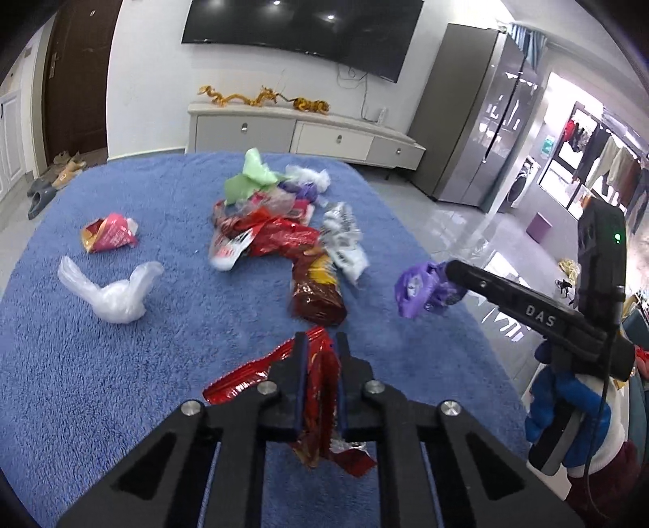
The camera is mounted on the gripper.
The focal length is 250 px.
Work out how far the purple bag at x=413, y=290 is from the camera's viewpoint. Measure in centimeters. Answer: 18.9
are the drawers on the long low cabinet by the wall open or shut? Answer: They're shut.
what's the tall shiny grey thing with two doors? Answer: It's a refrigerator.
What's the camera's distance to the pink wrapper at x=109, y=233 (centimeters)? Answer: 18.8
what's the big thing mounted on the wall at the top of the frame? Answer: It's a flat-screen TV.
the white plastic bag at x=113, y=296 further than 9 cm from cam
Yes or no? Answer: Yes
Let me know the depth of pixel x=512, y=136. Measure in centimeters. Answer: 162.4
